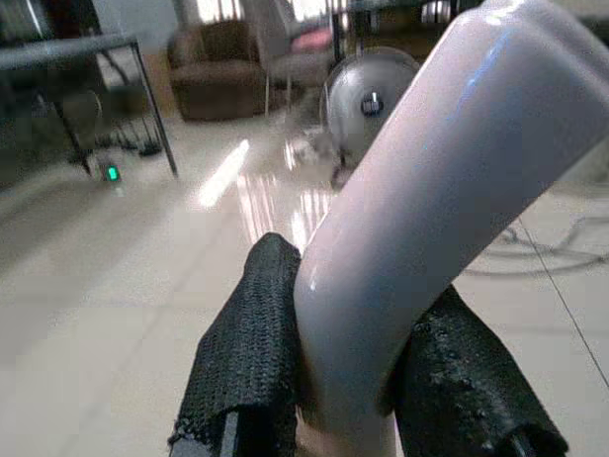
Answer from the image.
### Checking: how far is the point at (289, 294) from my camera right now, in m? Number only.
0.072

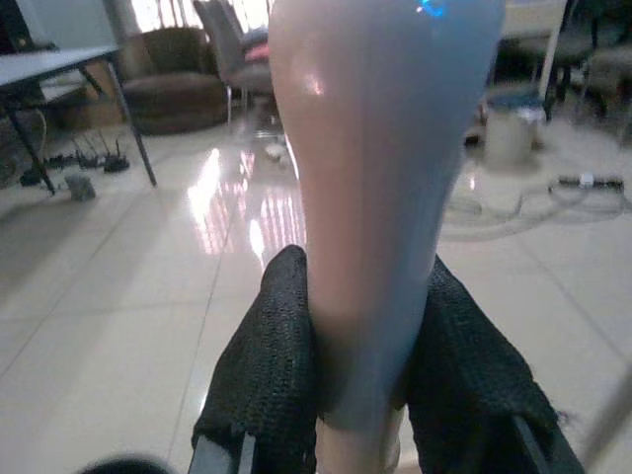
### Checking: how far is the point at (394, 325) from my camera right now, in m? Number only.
0.063

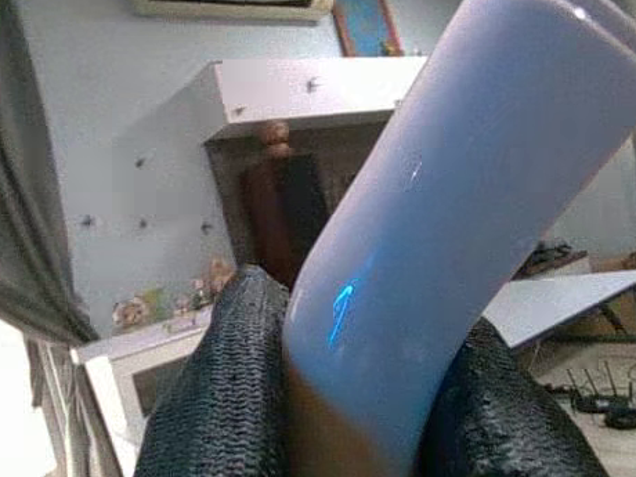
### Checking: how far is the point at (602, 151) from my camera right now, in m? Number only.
0.071

